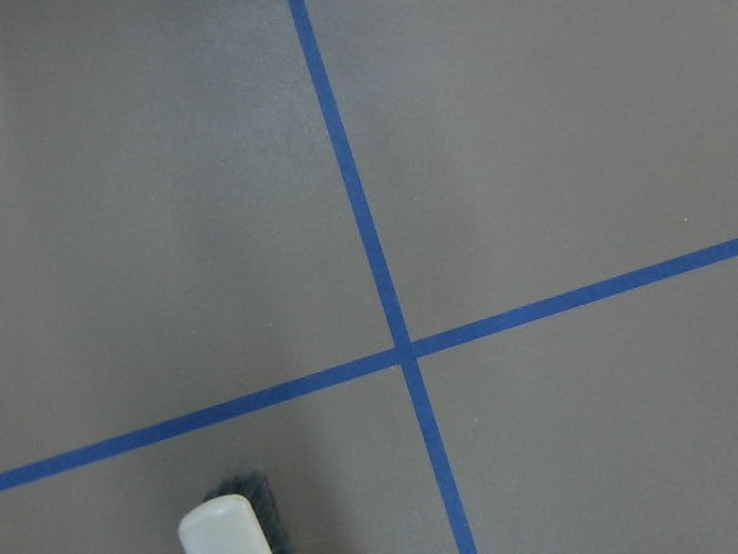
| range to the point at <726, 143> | 35.8 centimetres |
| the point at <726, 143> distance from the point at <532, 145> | 11.9 centimetres |
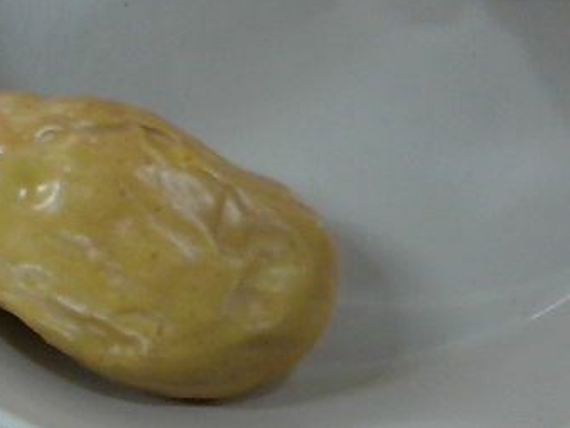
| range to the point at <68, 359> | 16.5 centimetres |
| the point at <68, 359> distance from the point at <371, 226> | 8.2 centimetres |
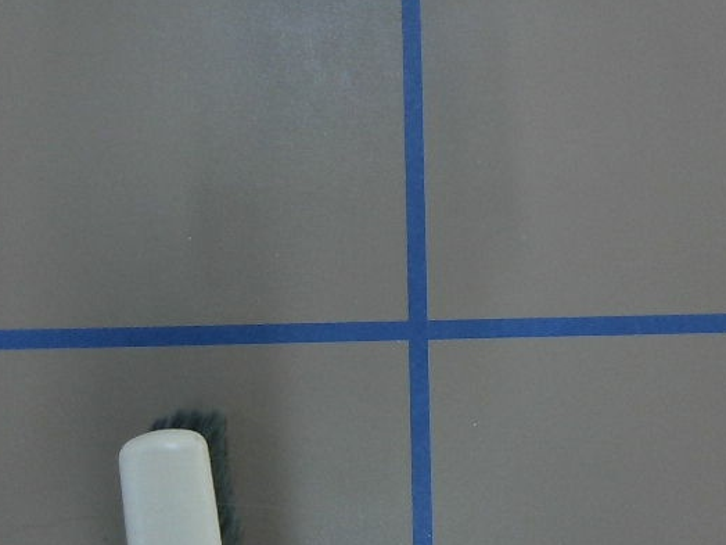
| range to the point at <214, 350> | 32.3 centimetres |
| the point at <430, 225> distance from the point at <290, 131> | 8.6 centimetres |
